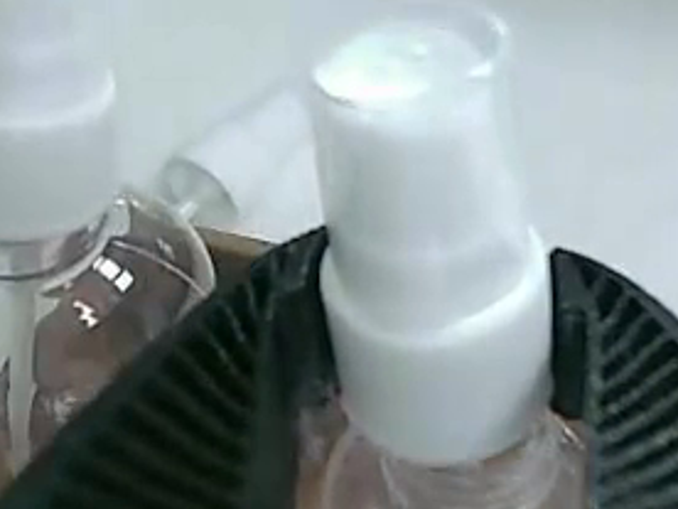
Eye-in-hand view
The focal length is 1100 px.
Question: What's the camera's distance to the capped bottle at <426, 170> in cm?
Answer: 11.4 cm

Question: Camera distance of the surface at <210, 126> in cm?
Answer: 31.3 cm

Question: Tell me by how much the surface at <259, 106> is farther from the camera than the surface at <384, 119>. (Unit: cm)
Answer: 20.5 cm

